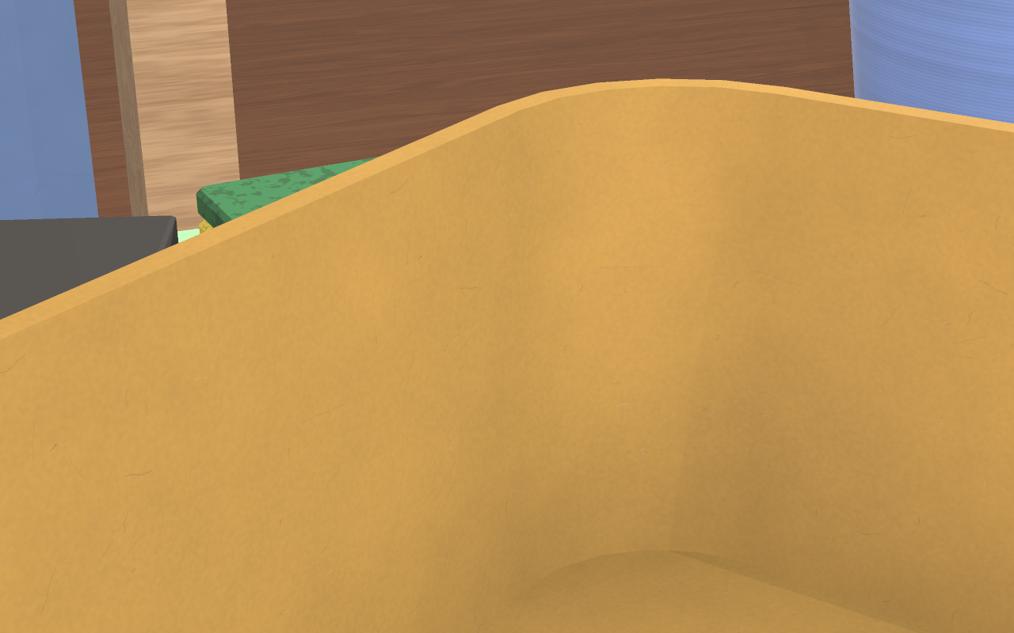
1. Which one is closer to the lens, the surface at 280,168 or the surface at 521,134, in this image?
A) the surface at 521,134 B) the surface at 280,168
A
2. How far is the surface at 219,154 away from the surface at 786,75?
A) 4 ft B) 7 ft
B
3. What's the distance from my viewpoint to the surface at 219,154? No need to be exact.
5 ft
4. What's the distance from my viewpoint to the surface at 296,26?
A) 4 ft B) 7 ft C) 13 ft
C
